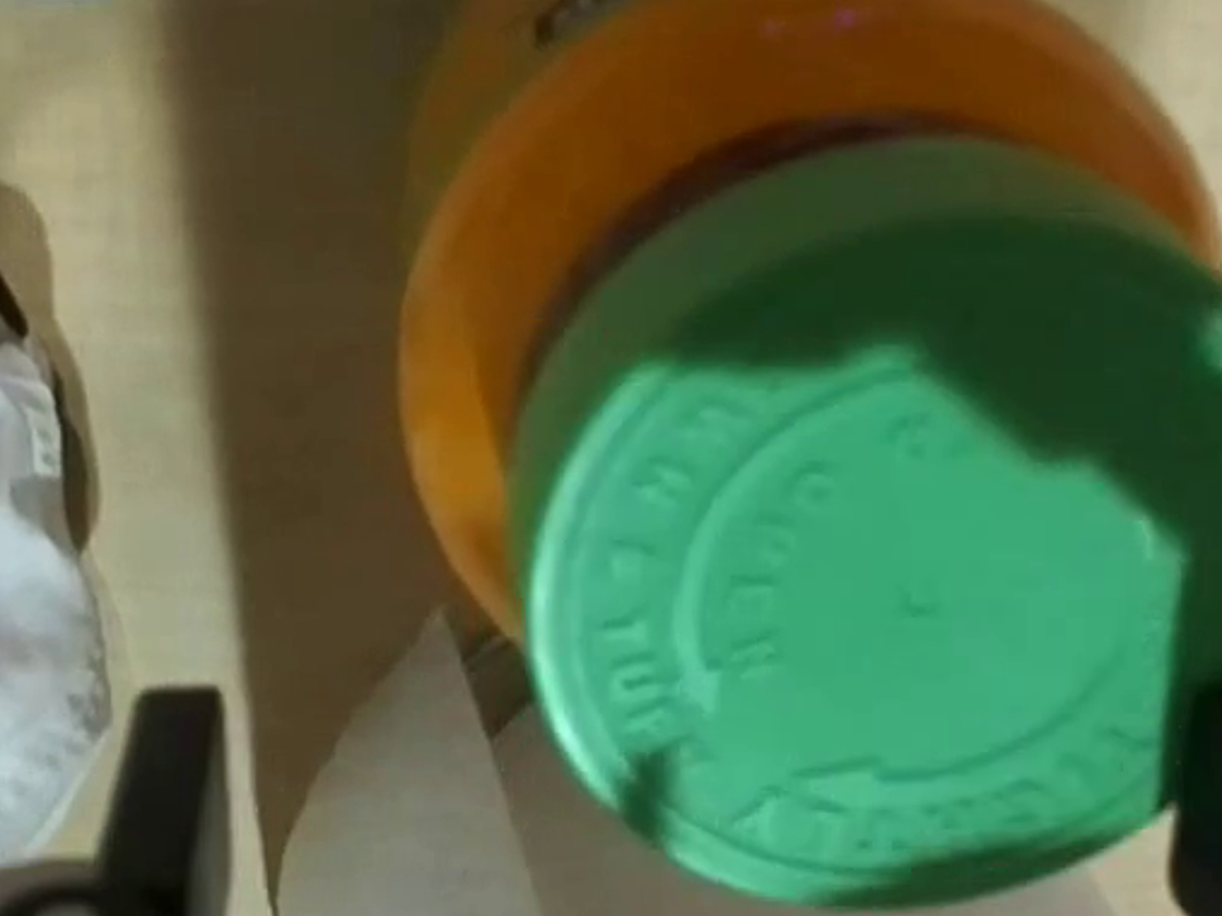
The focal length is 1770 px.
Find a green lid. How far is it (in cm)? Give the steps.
Pixel: (921, 478)
Endpoints: (625, 815), (1170, 232)
Span in pixels = sqrt((1170 - 625)^2 + (815 - 232)^2) = 798 px
Actual span ≈ 6.7 cm
Depth = focal length * actual span / span in pixels = 1770 * 6.7 / 798 = 14.9 cm
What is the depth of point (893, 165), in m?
0.15
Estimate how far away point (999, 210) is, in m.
0.14
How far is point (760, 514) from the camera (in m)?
0.15
